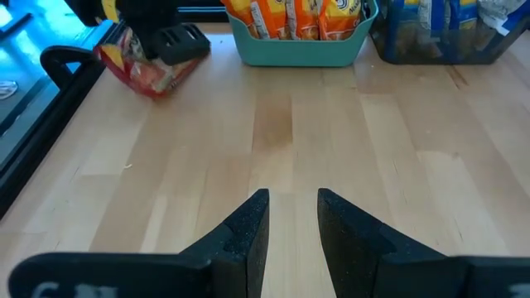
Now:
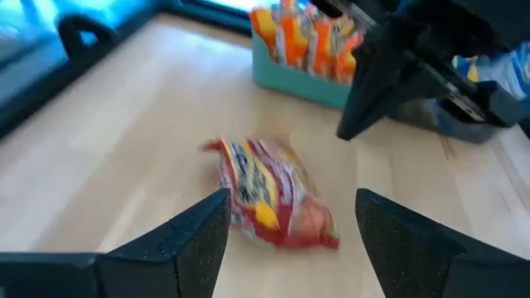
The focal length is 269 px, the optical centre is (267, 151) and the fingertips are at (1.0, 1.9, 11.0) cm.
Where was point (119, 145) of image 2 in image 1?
[131, 160]
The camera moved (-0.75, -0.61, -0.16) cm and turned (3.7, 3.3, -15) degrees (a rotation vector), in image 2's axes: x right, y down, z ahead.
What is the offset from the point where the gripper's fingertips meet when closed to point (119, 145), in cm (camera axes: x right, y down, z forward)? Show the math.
Same point in image 1: (131, 160)
Lens distortion: small
With the camera's turn undone = (131, 160) rotated by (-3.7, -3.3, 15) degrees = (111, 139)
Disparity in x = 111 - 119 = -8 px, too small to triangulate
Depth by eye ≈ 29.6 cm
Right of the camera = (x - centre x) · depth / focal length = (119 - 267) · 29.6 / 269 = -16.3 cm
Down from the camera = (y - centre y) · depth / focal length = (145 - 151) · 29.6 / 269 = -0.7 cm
Offset = (right, down, depth) - fingertips = (-16.3, -0.7, 29.6) - (1.0, 1.9, 11.0) = (-17.3, -2.6, 18.6) cm
Between the fingers? no
